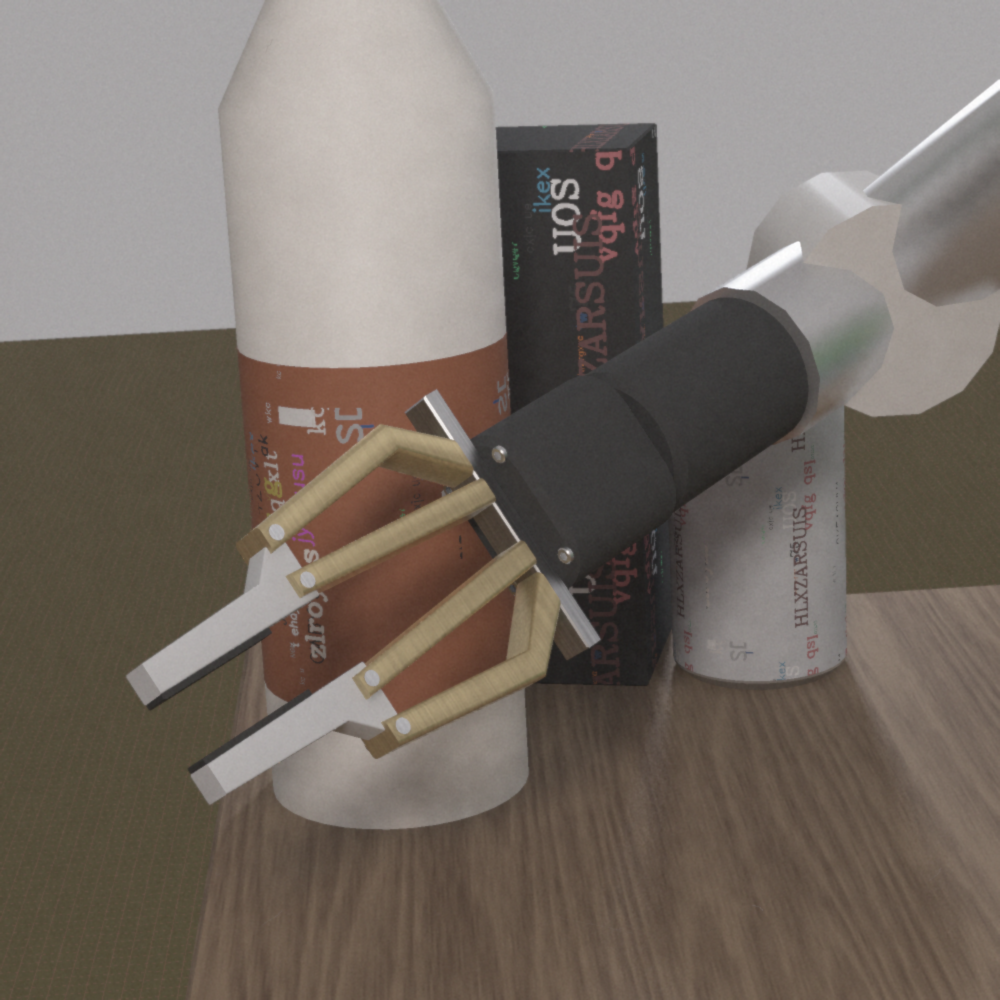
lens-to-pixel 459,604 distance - 26.4 inches
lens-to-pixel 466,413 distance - 30.5 inches
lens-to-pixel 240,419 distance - 177.4 inches
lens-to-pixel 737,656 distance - 35.5 inches
